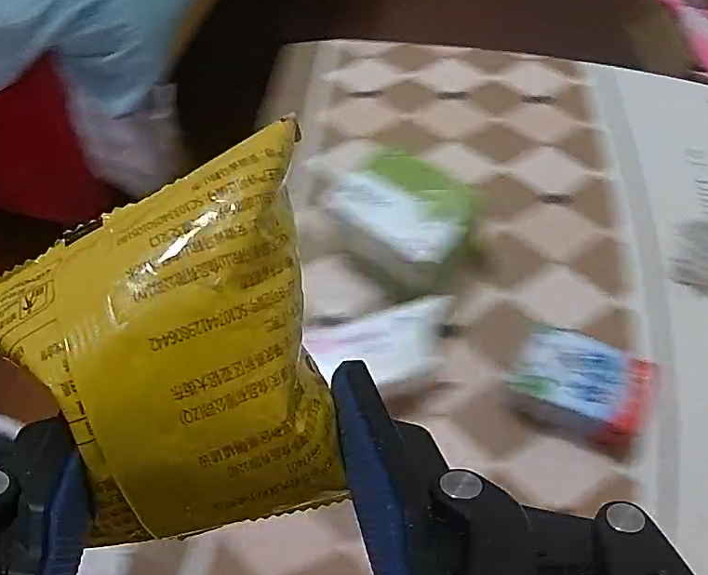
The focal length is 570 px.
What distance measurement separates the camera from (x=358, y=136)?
49.5 cm

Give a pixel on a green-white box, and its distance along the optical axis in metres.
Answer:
(405, 209), 0.371 metres

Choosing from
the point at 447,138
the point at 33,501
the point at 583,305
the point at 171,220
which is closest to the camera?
the point at 33,501

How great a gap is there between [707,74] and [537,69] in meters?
0.645

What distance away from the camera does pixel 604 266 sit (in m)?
0.403

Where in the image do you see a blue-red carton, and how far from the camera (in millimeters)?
(581, 386), 323 millimeters

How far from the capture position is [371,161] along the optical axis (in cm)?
39.4

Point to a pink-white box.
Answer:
(377, 349)

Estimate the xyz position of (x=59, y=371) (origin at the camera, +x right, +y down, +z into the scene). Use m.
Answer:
(-0.049, 0.015, 0.087)

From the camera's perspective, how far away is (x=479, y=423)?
35.2cm

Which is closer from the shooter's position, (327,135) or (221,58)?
(327,135)

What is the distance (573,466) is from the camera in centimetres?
33.1

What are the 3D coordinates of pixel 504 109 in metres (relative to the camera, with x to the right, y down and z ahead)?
(0.143, -0.156, 0.497)

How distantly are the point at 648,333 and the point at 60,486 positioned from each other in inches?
15.37

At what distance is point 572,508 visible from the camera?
1.039 ft

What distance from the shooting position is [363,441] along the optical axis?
9.8cm

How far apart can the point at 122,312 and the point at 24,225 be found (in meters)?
1.178

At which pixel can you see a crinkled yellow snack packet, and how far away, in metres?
(181,321), 0.090 metres

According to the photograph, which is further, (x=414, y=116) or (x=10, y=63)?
(x=10, y=63)

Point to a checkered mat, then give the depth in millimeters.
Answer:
[488,172], 460 millimeters

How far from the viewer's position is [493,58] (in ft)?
1.765

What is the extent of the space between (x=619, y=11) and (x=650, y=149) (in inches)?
43.93
